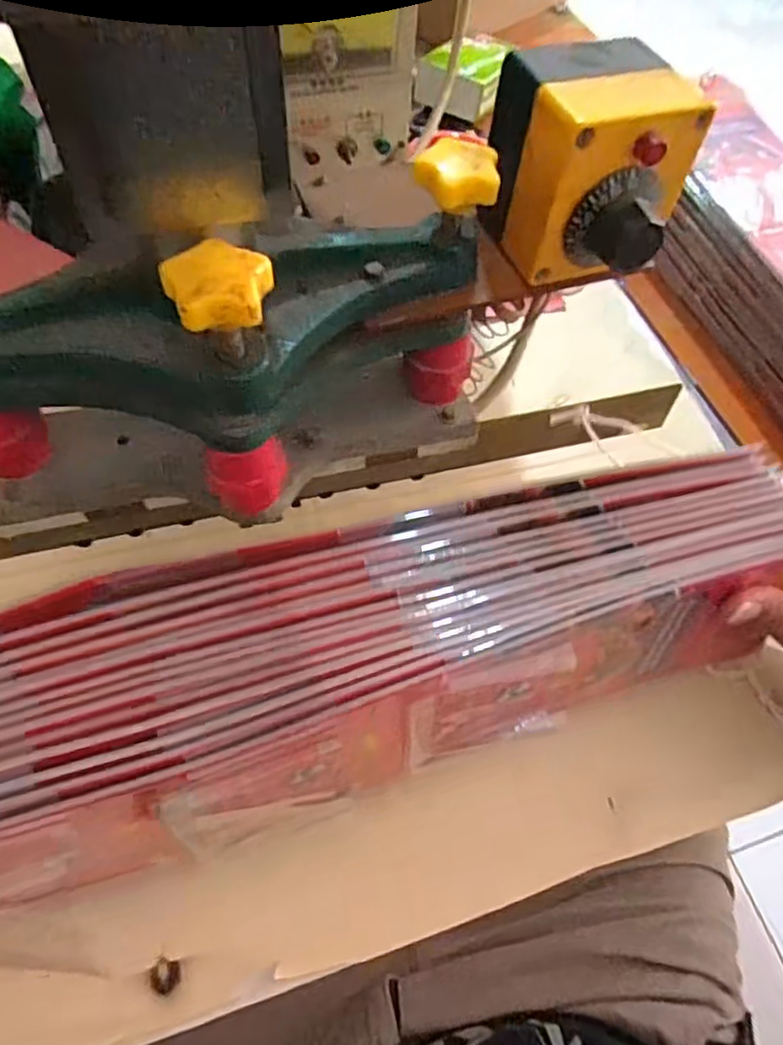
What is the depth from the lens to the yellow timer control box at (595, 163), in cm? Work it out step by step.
Opposite edges: (591, 40), (591, 281)
Physical span across the line of sight ≈ 10.9 cm
Span in the image = 281 − 40 = 241 px
Focal length ≈ 640 px
Depth = focal length × physical span / span in the image = 640 × 10.9 / 241 = 28.9 cm
